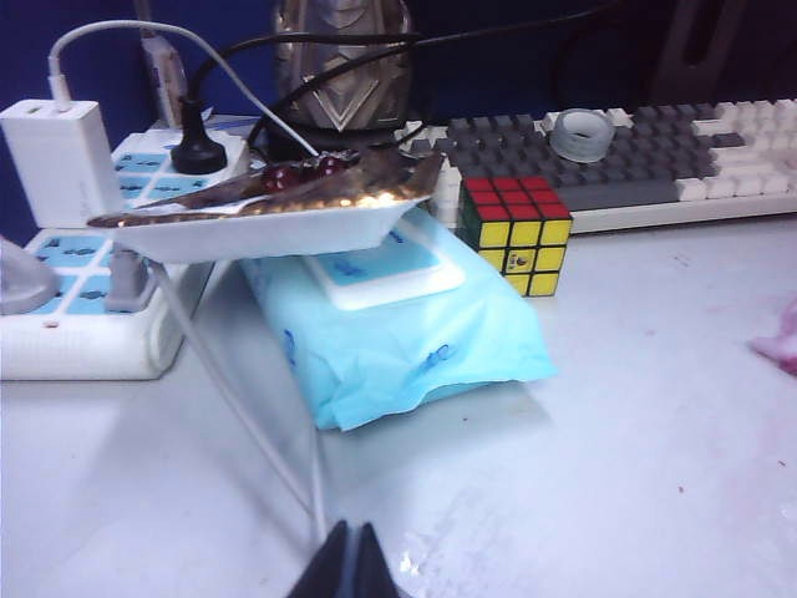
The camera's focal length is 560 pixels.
Which is the farther of the power strip near (x=75, y=288) and the white tray near (x=269, y=219) from the gripper's fingertips? -> power strip
Which direction on screen, down or up, brings the wipes near (x=417, y=343) to the white tray near (x=269, y=219)? -> up
Which way across the photo must the white tray near (x=269, y=219) be dragged so that it reaches the wipes near (x=417, y=343)? Answer right or left. -> right
